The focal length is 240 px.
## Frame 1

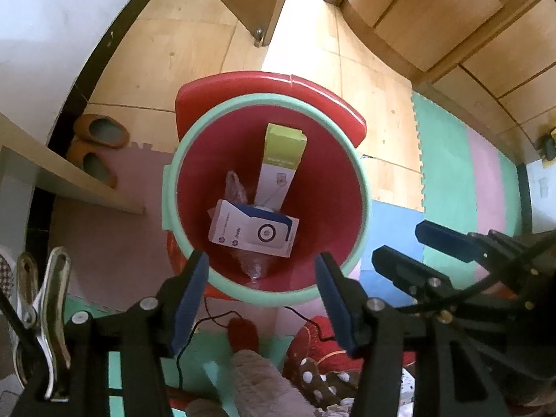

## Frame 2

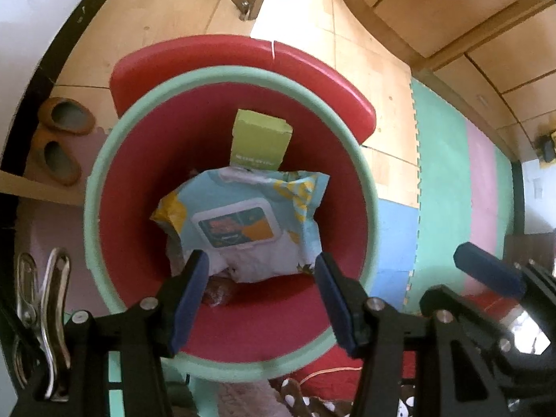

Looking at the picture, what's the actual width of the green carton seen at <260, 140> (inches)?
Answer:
about 2.1 inches
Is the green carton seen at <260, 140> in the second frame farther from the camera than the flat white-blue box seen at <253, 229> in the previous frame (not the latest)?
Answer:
no
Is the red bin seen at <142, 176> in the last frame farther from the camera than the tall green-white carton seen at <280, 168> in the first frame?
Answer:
no
